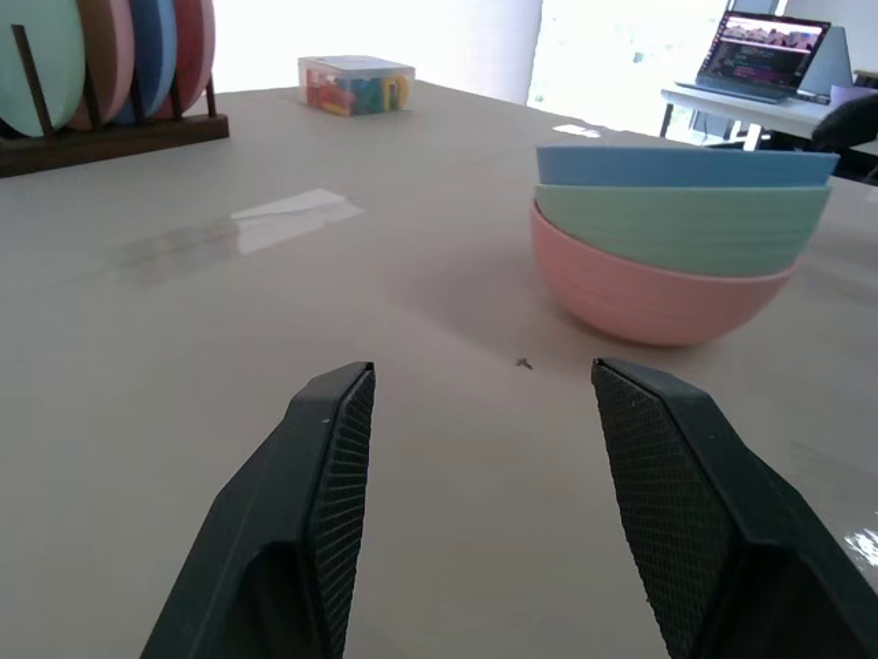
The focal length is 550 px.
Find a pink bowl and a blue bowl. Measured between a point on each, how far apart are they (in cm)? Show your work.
Pink bowl: at (638, 302), depth ≈ 25.0 cm
Blue bowl: at (565, 164), depth ≈ 25.9 cm
Difference across the image ≈ 7.4 cm
Depth difference = 25.9 − 25.0 = 0.9 cm
Straight-line distance = √(difference across the image² + depth difference²) = √(7.4² + 0.9²) = 7.5 cm
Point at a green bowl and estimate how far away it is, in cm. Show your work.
Pixel: (720, 232)
Edges: (562, 230), (812, 232)
Size in the image = √((812 − 562)² + (232 − 230)²) = 250 px
Actual size ≈ 10.6 cm
Distance = focal length × actual size / size in the image = 550 × 10.6 / 250 = 23.3 cm
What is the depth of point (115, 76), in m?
0.45
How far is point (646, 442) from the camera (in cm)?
8.0
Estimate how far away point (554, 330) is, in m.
0.29
